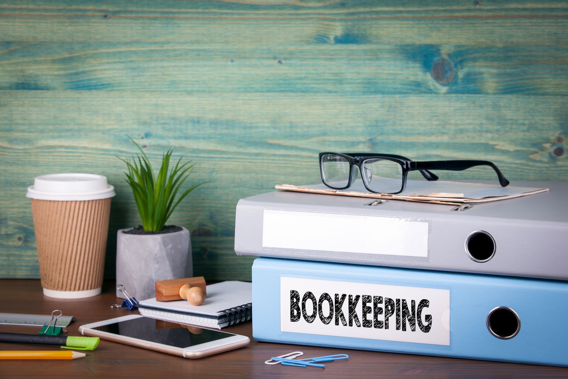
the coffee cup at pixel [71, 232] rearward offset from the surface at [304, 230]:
18 cm
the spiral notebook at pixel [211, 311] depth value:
74 cm
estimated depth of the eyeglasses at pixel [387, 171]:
79 cm
